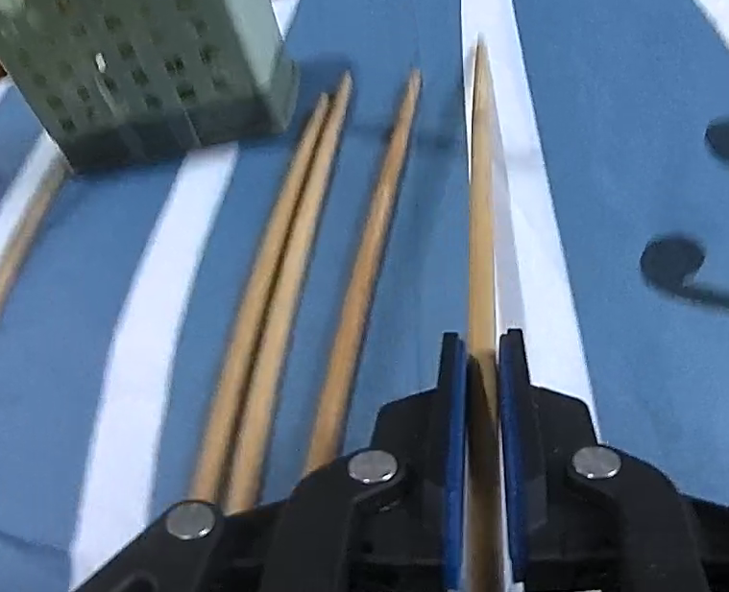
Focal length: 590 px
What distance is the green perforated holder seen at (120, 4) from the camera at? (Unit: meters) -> 0.200 meters
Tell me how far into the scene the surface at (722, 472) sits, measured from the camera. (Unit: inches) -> 4.9 inches
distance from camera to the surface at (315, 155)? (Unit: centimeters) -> 22.9 centimeters
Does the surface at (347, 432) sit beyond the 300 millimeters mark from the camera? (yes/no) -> No
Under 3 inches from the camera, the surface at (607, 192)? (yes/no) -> No
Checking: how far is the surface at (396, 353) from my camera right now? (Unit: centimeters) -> 17.4 centimeters
